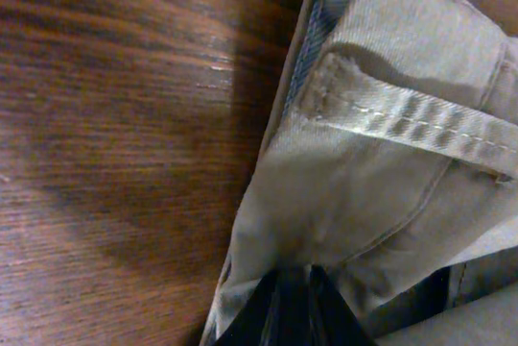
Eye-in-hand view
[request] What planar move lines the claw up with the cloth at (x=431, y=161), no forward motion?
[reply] 3.6 cm right, 4.0 cm up
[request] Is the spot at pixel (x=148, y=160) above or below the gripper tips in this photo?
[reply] above
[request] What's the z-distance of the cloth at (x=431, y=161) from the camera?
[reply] 8.0 cm
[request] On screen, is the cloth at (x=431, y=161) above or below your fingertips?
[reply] above
